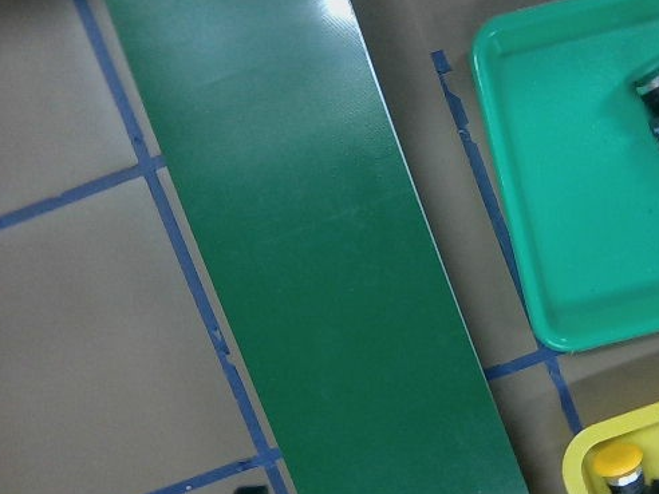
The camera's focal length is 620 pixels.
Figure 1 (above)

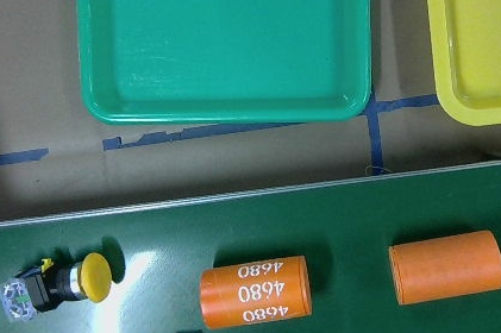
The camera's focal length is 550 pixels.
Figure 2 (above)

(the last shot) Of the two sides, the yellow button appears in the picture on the left.
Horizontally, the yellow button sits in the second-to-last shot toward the right.
